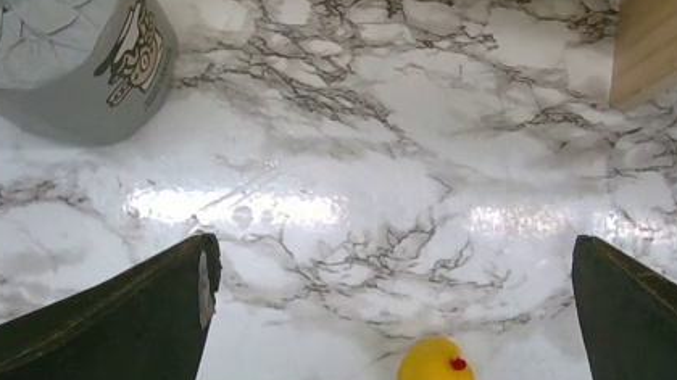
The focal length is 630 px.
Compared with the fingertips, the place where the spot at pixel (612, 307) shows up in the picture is lower.
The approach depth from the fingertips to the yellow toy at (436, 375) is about 5.2 centimetres.
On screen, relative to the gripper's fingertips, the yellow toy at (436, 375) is lower.
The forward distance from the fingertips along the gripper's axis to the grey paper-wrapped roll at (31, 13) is 14.9 centimetres.
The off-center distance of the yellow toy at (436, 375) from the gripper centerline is 1.5 centimetres right.
